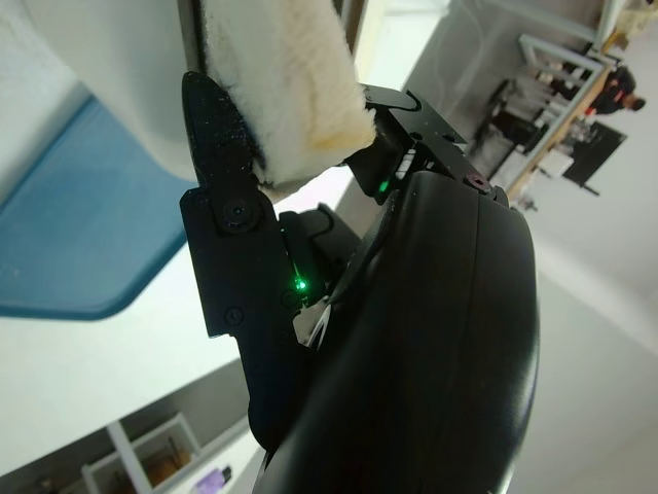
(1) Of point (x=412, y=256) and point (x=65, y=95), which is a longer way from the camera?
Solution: Point (x=65, y=95), it's more distant.
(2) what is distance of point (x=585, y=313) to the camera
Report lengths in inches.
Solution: The depth is 105in.
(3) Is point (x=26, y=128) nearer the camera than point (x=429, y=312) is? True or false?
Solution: false
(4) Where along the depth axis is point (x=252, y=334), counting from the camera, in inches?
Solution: Roughly 3in from the viewpoint.
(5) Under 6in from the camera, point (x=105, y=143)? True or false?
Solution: false
